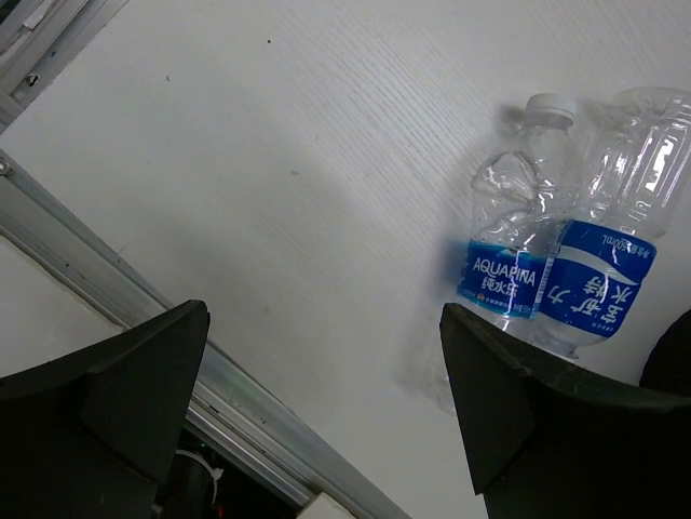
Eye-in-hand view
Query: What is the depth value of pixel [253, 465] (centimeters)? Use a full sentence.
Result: Pixel [253, 465] sits 35.2 cm from the camera.
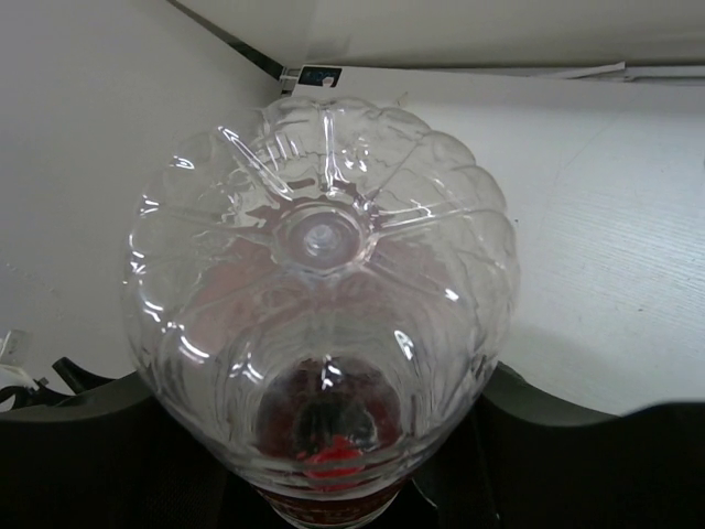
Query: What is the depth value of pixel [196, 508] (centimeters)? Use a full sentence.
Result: Pixel [196, 508] sits 9.3 cm from the camera.
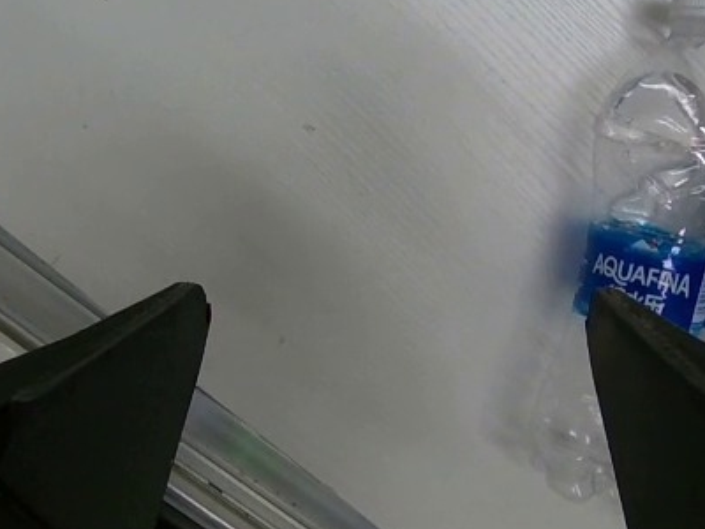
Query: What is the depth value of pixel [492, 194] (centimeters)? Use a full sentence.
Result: Pixel [492, 194] sits 32.2 cm from the camera.
